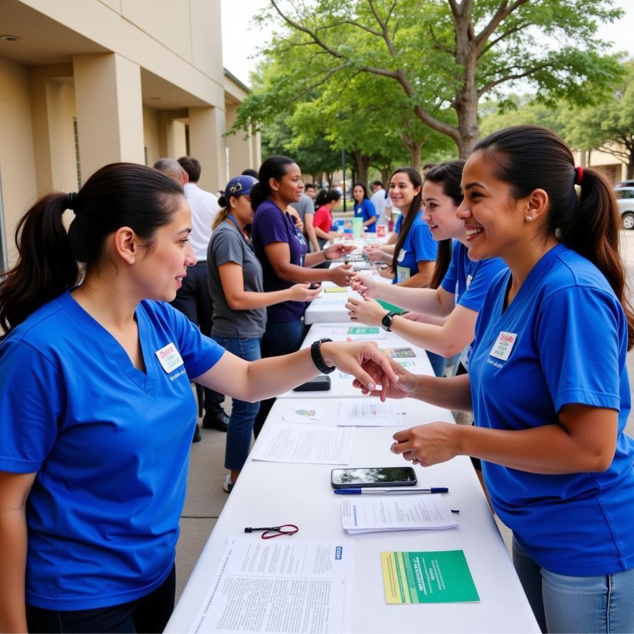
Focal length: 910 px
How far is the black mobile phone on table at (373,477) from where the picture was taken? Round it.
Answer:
Approx. 147 centimeters.
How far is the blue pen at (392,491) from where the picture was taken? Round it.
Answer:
Approx. 144 centimeters.
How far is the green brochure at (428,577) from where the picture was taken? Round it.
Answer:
Approx. 123 centimeters.
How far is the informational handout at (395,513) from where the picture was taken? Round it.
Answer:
Approx. 137 centimeters.
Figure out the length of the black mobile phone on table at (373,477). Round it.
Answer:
Approx. 14 centimeters.
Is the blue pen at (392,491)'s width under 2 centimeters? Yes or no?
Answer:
Yes.
